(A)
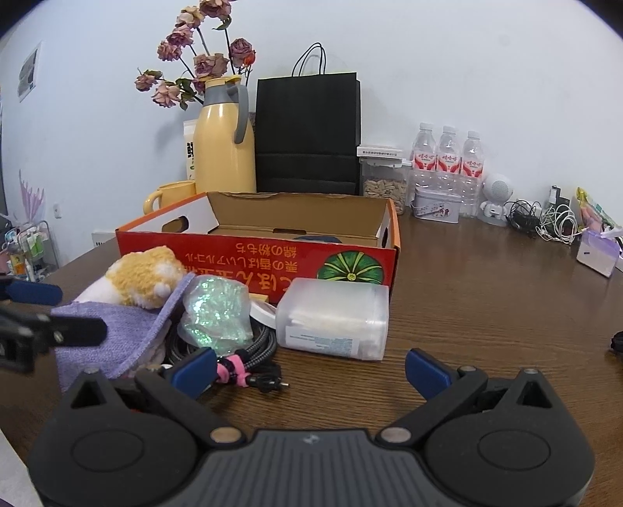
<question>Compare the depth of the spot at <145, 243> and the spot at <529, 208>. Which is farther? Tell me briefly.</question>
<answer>The spot at <529, 208>, by depth.</answer>
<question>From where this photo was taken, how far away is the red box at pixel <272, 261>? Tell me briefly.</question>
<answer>Its depth is about 264 mm.</answer>
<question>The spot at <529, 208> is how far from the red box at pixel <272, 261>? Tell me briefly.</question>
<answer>673 mm or so.</answer>
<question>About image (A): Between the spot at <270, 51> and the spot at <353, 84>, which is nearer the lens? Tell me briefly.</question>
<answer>Going with the spot at <353, 84>.</answer>
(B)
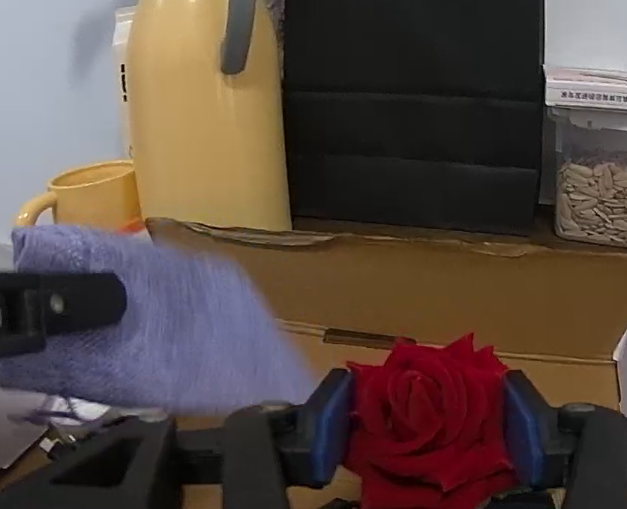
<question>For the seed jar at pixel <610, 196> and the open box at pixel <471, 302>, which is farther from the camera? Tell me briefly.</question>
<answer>The seed jar, I'd say.</answer>
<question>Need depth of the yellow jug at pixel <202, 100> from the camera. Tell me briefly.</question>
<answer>Looks like 426 mm.</answer>
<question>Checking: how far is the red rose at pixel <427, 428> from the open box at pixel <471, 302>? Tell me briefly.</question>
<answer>Straight line: 197 mm.</answer>
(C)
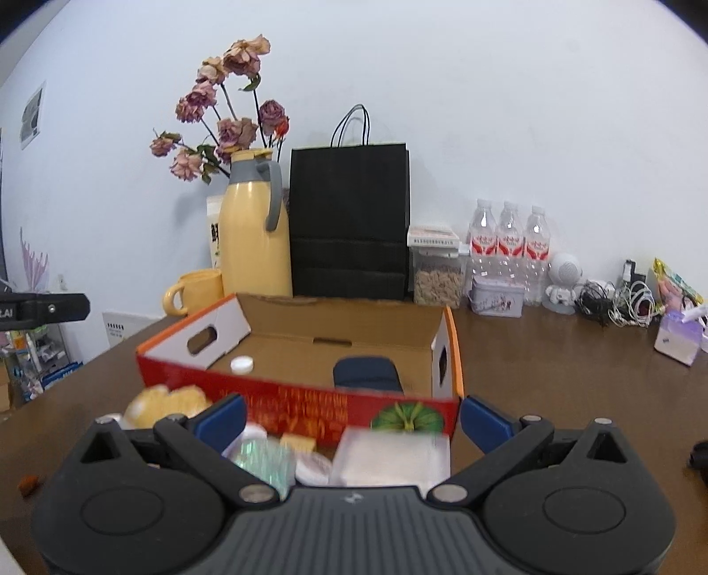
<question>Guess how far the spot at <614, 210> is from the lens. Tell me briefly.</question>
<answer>The spot at <614, 210> sits about 575 mm away.</answer>
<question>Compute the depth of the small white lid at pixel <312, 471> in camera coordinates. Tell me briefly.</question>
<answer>Close to 225 mm.</answer>
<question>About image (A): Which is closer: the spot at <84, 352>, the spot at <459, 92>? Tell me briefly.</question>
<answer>It looks like the spot at <84, 352> is nearer.</answer>
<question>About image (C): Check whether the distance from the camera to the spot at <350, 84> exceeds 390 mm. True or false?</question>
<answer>true</answer>
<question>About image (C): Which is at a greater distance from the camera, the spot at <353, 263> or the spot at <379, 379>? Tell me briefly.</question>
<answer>The spot at <353, 263> is deeper.</answer>
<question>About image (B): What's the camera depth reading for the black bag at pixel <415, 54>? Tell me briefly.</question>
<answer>Estimated at 479 mm.</answer>
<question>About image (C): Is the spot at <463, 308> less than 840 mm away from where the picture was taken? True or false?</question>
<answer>true</answer>
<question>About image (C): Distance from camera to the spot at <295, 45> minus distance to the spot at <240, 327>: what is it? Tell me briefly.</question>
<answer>121 mm.</answer>
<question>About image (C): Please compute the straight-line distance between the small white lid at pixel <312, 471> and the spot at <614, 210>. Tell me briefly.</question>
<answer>About 831 mm apart.</answer>
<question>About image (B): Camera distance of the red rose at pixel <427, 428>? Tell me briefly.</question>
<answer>It's about 118 mm away.</answer>
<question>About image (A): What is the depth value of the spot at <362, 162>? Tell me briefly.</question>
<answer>Approximately 601 mm.</answer>
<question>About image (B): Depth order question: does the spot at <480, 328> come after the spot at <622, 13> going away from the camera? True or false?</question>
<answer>false</answer>
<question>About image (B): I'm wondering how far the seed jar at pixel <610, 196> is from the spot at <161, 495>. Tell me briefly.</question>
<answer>Close to 456 mm.</answer>
